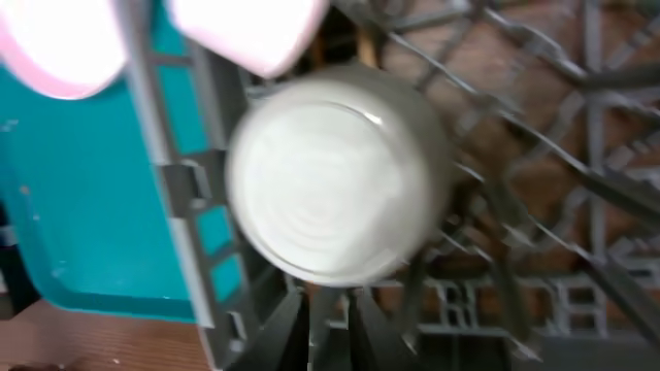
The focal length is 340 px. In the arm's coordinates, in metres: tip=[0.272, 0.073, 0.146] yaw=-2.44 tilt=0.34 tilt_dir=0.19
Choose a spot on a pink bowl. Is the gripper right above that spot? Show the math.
Pink bowl: pixel (249, 32)
Where the gripper would land: (366, 230)
Offset right in the picture ≈ -0.055 m
Offset up in the picture ≈ 0.084 m
Picture right, in the arm's axes = (cos(yaw), sin(yaw)) = (cos(-2.44), sin(-2.44)) = (-0.764, -0.645)
Picture up, in the arm's axes = (-sin(yaw), cos(yaw)) = (0.645, -0.764)
Move = offset right * picture right + offset up * picture up = -0.055 * (-0.764, -0.645) + 0.084 * (0.645, -0.764) = (0.096, -0.029) m
Target = tip + move = (0.272, 0.073) + (0.096, -0.029) = (0.368, 0.044) m
Distance to move = sqrt(0.096^2 + (-0.029)^2) = 0.100 m
Lined up (within 0.02 m)? 0.100 >= 0.02, so no
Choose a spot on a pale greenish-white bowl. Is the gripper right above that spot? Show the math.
Pale greenish-white bowl: pixel (335, 175)
Where the gripper would land: (366, 230)
Offset right in the picture ≈ -0.016 m
Offset up in the picture ≈ 0.023 m
Picture right, in the arm's axes = (cos(yaw), sin(yaw)) = (cos(-2.44), sin(-2.44)) = (-0.764, -0.645)
Picture up, in the arm's axes = (-sin(yaw), cos(yaw)) = (0.645, -0.764)
Move = offset right * picture right + offset up * picture up = -0.016 * (-0.764, -0.645) + 0.023 * (0.645, -0.764) = (0.027, -0.007) m
Target = tip + move = (0.272, 0.073) + (0.027, -0.007) = (0.299, 0.066) m
Distance to move = sqrt(0.027^2 + (-0.007)^2) = 0.028 m
Lined up (within 0.02 m)? 0.028 >= 0.02, so no
